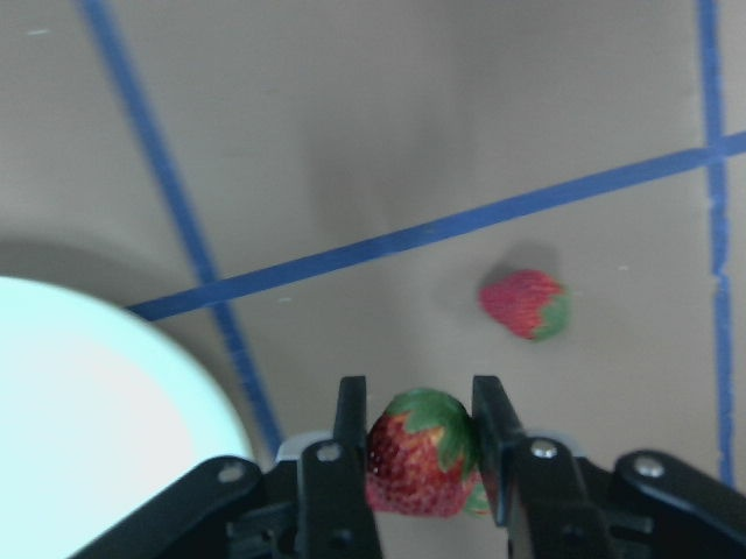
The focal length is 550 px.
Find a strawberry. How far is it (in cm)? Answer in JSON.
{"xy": [419, 455], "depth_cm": 13.3}
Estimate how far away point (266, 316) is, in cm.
24.6
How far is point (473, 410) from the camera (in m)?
0.151
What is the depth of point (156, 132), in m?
0.216
